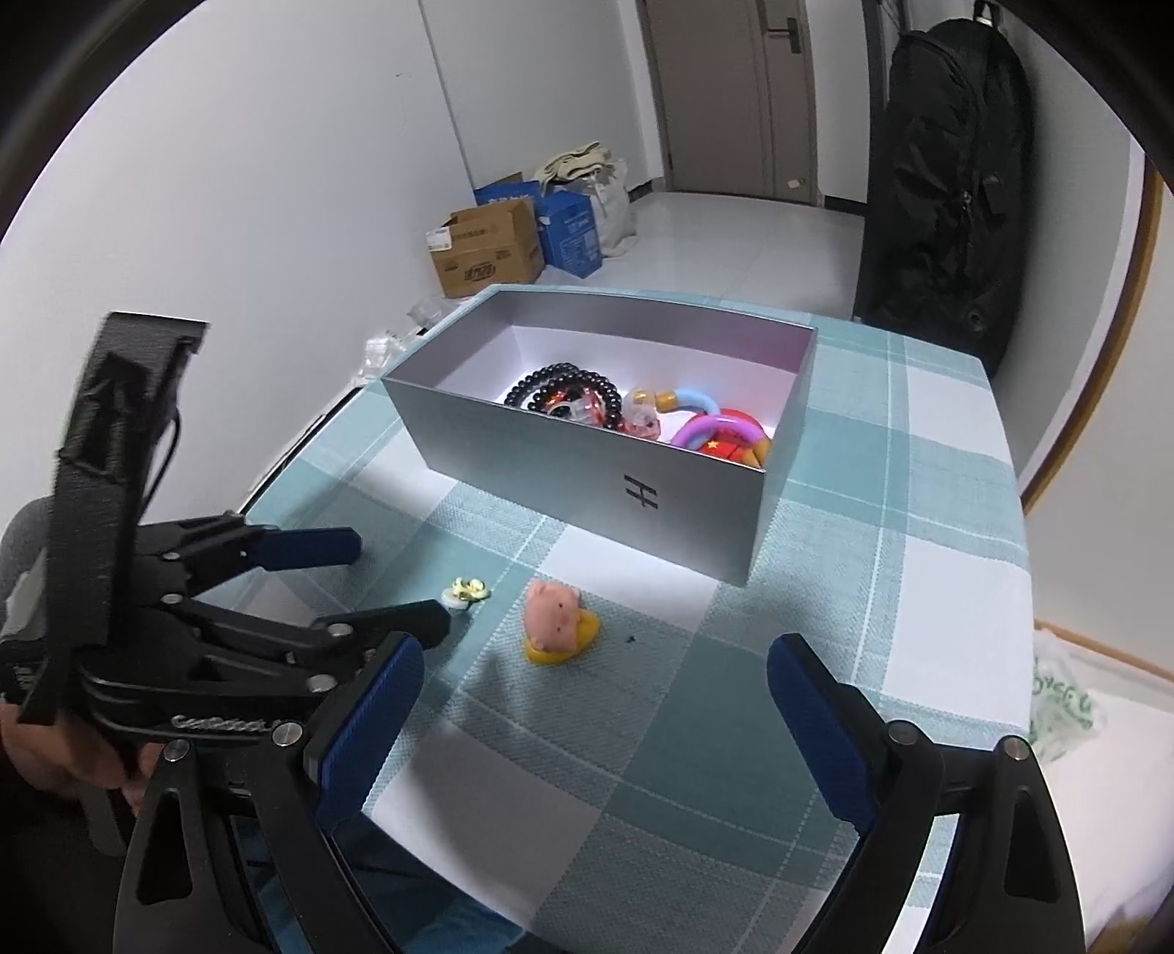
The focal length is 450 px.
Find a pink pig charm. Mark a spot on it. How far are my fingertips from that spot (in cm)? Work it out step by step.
Where the fingertips would meet: pixel (602, 634), depth ≈ 12.9 cm
Pink pig charm: pixel (560, 630), depth ≈ 14.8 cm
Forward = object depth − fingertip depth = 14.8 − 12.9 = 1.9 cm
Right of the fingertips ≈ -1.4 cm
Down from the fingertips ≈ 0.4 cm
Total distance = √(forward² + right² + down²) = √(1.9² + (-1.4)² + 0.4²) = 2.4 cm
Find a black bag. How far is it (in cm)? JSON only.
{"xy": [943, 249], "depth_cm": 27.1}
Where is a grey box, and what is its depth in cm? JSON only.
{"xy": [698, 511], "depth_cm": 14.6}
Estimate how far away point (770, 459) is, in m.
0.126
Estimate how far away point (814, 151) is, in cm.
149.6
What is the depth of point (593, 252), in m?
1.304
